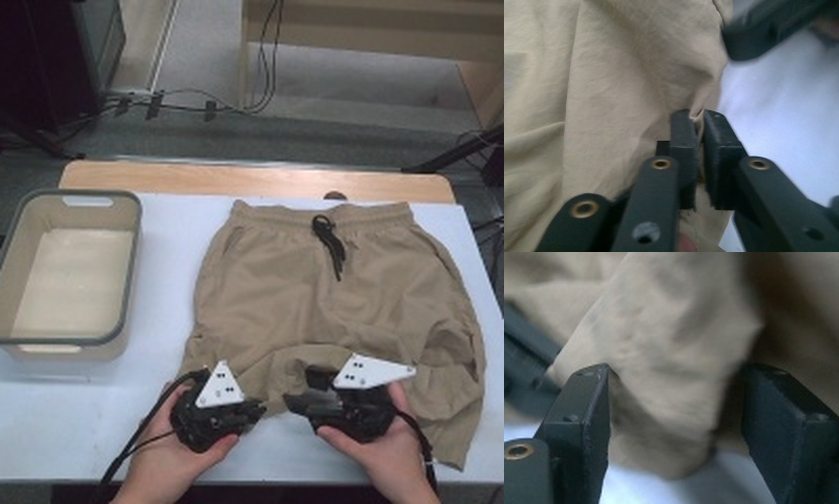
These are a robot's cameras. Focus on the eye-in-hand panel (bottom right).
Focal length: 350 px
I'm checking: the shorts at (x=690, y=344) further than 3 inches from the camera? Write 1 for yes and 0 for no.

1

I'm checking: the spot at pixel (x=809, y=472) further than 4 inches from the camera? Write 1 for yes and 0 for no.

0

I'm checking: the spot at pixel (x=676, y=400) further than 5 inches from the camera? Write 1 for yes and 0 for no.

0

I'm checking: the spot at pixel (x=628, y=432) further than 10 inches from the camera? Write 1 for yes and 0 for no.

0

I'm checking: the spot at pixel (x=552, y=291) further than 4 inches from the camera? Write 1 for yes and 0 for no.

1

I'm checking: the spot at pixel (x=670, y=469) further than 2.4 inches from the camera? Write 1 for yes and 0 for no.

1

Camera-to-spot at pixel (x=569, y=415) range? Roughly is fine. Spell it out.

three inches

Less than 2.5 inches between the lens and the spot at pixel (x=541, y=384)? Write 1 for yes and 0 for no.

0

